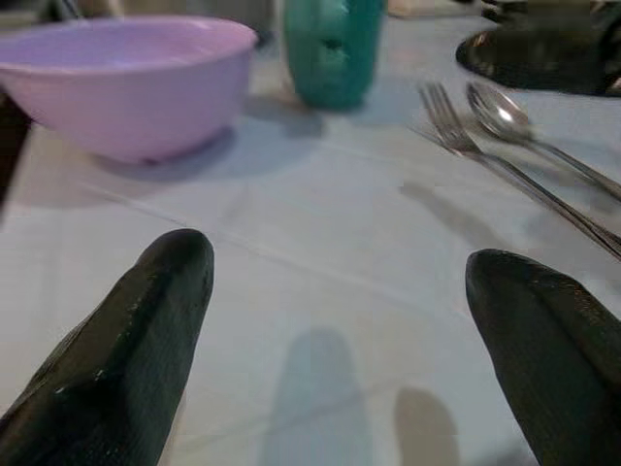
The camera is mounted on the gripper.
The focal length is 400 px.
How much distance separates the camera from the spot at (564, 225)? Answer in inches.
That's 8.1 inches.
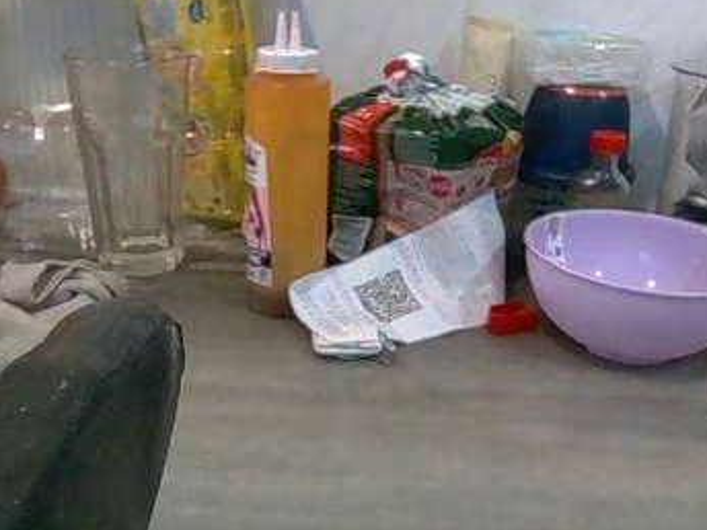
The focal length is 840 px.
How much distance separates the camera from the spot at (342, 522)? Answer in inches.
That's 14.1 inches.
